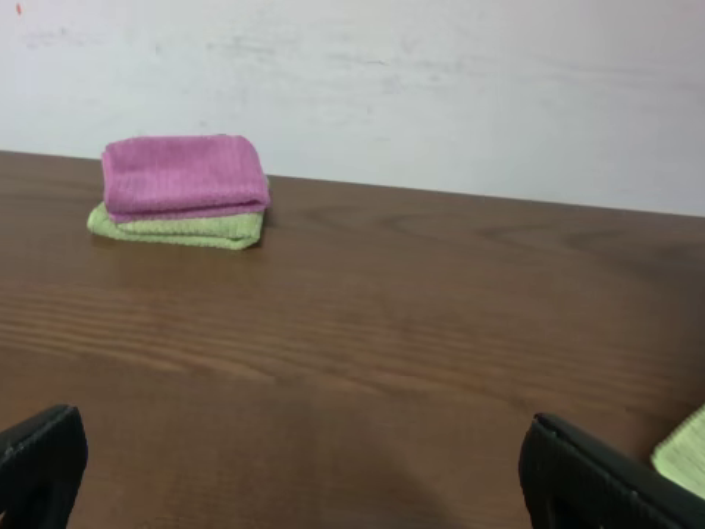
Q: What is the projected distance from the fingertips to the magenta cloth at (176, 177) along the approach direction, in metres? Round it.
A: 0.39 m
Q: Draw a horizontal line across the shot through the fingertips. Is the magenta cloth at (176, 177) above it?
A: yes
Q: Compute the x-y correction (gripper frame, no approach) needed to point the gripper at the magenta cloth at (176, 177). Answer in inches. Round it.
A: left 5 in; down 2 in
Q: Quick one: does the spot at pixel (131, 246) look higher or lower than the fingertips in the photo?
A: higher
